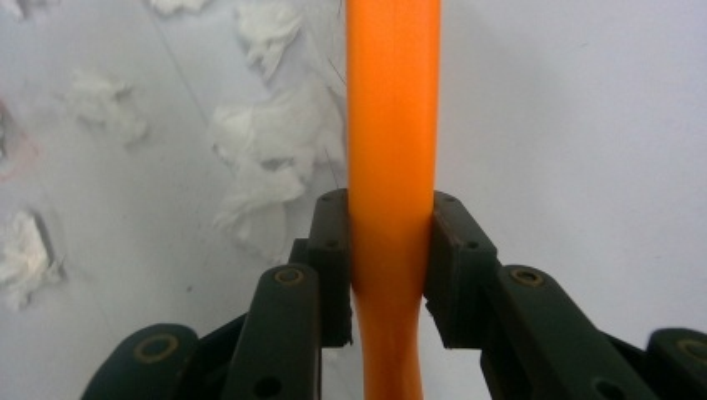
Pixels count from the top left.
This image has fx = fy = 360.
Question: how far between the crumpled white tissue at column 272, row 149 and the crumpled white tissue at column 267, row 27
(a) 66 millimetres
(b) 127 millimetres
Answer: a

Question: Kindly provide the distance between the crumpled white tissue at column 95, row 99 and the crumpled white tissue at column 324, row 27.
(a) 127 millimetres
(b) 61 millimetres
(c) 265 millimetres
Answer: a

